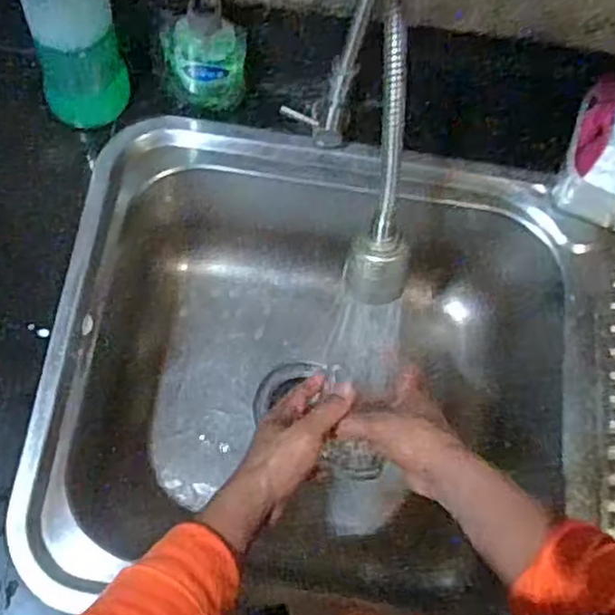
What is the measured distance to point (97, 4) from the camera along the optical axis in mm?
625

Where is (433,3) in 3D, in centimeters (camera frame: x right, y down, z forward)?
(11.0, -27.9, 68.4)

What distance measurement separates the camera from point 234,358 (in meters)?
0.87

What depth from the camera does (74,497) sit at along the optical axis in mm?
717

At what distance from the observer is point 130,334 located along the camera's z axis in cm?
82.6

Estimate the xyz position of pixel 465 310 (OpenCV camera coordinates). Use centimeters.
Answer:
(18.4, 0.5, 89.0)

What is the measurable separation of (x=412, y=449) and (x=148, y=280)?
40.4 cm

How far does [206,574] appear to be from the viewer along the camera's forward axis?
0.47 metres

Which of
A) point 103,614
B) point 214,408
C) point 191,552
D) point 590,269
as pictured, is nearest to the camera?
point 103,614

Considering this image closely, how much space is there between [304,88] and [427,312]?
1.092 feet

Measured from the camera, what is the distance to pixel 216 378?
85.6cm

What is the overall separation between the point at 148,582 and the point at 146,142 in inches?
17.10

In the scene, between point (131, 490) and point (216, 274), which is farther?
point (216, 274)

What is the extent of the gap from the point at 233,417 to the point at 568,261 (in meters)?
0.40

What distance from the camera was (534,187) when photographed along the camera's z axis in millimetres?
783

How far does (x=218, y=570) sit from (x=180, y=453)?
13.48 inches

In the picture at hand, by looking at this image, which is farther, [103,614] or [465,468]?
[465,468]

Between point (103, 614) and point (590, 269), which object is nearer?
point (103, 614)

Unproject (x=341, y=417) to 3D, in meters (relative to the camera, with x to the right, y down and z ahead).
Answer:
(0.024, 0.092, 0.592)

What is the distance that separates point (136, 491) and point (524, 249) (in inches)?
19.80

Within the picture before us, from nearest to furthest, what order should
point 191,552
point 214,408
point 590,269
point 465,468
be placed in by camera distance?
point 191,552 → point 465,468 → point 590,269 → point 214,408

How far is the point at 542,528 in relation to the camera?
0.54 metres

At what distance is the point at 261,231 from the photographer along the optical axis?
0.88 metres
